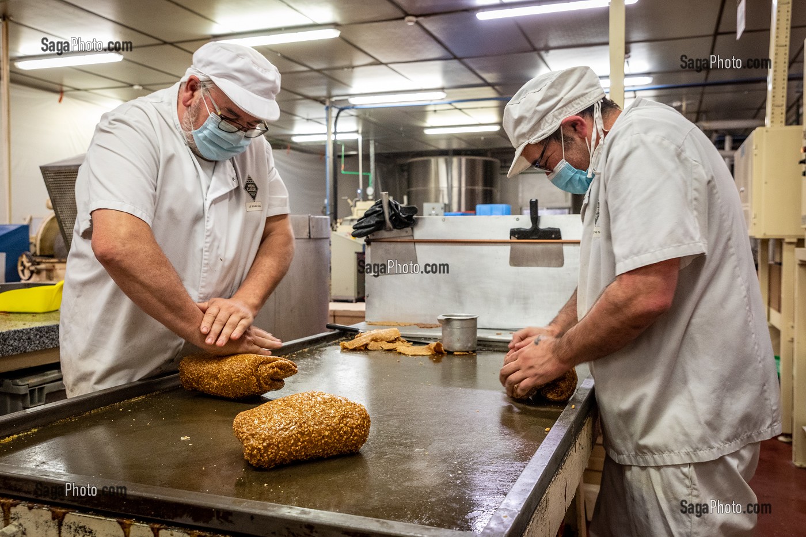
The blue surgical face mask at x=219, y=140 appears at a camera distance of 204 centimeters.
From the lens, the eyeglasses at x=236, y=125 is about 203 centimeters away.
The straight-line distance between the black glove at x=379, y=221 and the white hairnet cap at x=547, y=107 is 124 centimeters.
The range from the camera to the black glove at x=379, y=221 is 305 centimeters.
The depth of point x=661, y=195 is 165 centimeters.
